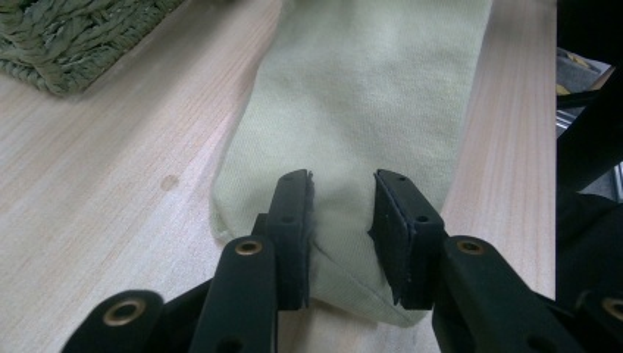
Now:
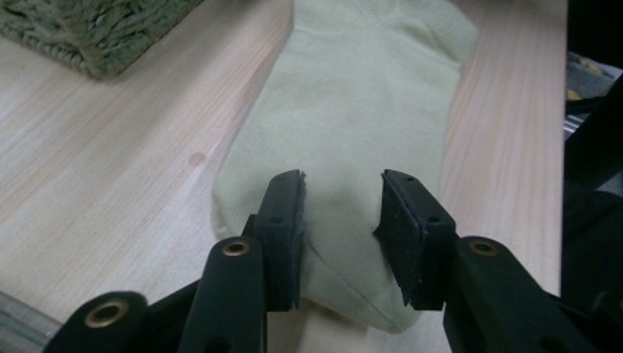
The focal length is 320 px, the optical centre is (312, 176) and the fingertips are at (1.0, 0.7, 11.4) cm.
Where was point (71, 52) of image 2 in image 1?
[27, 68]
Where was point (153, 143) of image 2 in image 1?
[121, 166]
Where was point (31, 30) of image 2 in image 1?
out of view
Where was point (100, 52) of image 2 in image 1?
[59, 68]
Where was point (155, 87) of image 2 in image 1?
[123, 104]
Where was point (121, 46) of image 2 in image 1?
[84, 60]
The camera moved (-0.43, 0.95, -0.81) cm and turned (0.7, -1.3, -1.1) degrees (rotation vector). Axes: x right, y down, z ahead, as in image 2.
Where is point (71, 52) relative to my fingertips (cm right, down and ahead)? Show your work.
Same point in image 1: (27, 68)
Lens distortion: small
With the camera's turn undone = (27, 68) rotated by (-0.7, 1.3, 1.1) degrees = (43, 69)
Parallax in x = 43 − 71 = -28 px
Pixels from centre = 43 − 312 = -269 px
Depth = (focal length × move right − pixels from centre × move ahead) / parallax = (320 × (-0.43) − (-269) × (-0.81)) / (-28) = (-137.6 − 217.89) / (-28) = -355.49 / (-28) = 12.7 cm
Right of the camera ≈ -9.7 cm
Down from the camera ≈ -5.0 cm
From the fingertips = (right, down, depth) − fingertips = (-9.7, -5.0, 12.7) − (1.0, 0.7, 11.4) = (-10.7, -5.7, 1.3) cm
If I closed now, would that point be between the fingertips? no
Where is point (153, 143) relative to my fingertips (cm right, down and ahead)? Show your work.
Same point in image 1: (121, 166)
Lens distortion: small
With the camera's turn undone = (121, 166) rotated by (-0.7, 1.3, 1.1) degrees = (131, 166)
Parallax in y = 166 − 143 = 23 px
Pixels from centre = 166 − 176 = -10 px
Depth = (focal length × move down − pixels from centre × move ahead) / parallax = (320 × 0.95 − (-10) × (-0.81)) / 23 = (304 − 8.1) / 23 = 295.9 / 23 = 12.9 cm
Right of the camera = (x − centre x) × depth / focal length = (153 − 312) × 12.9 / 320 = -6.4 cm
Down from the camera = (y − centre y) × depth / focal length = (143 − 176) × 12.9 / 320 = -1.3 cm
From the fingertips = (right, down, depth) − fingertips = (-6.4, -1.3, 12.9) − (1.0, 0.7, 11.4) = (-7.4, -2.0, 1.5) cm
If I closed now, would that point be between the fingertips? no
